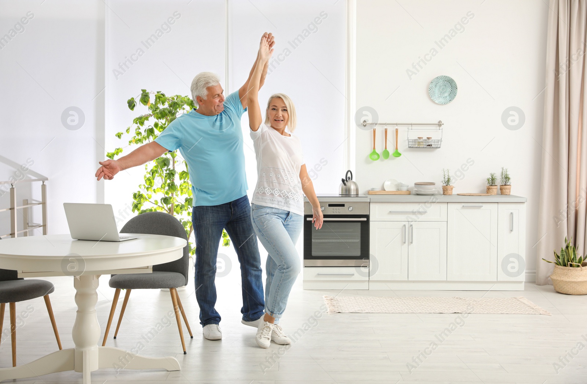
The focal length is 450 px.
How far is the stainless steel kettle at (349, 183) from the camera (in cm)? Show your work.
Edge pixels: (349, 169), (349, 195)
Real size ~ 23.1 cm
Size in the image = 195 - 169 = 26 px
Distance from the camera = focal length * real size / size in the image = 450 * 23.1 / 26 = 399.8 cm
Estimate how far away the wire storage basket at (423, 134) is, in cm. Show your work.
Edge pixels: (406, 135), (442, 135)
Real size ~ 32.9 cm
Size in the image = 442 - 406 = 36 px
Distance from the camera = focal length * real size / size in the image = 450 * 32.9 / 36 = 411.2 cm
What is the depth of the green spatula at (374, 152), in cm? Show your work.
Edge pixels: (373, 129), (377, 160)
Real size ~ 29.4 cm
Size in the image = sqrt((377 - 373)**2 + (160 - 129)**2) = 31 px
Distance from the camera = focal length * real size / size in the image = 450 * 29.4 / 31 = 426.8 cm
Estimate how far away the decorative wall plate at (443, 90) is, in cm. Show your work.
Edge pixels: (442, 75), (442, 104)
Real size ~ 27.7 cm
Size in the image = 104 - 75 = 29 px
Distance from the camera = focal length * real size / size in the image = 450 * 27.7 / 29 = 429.8 cm
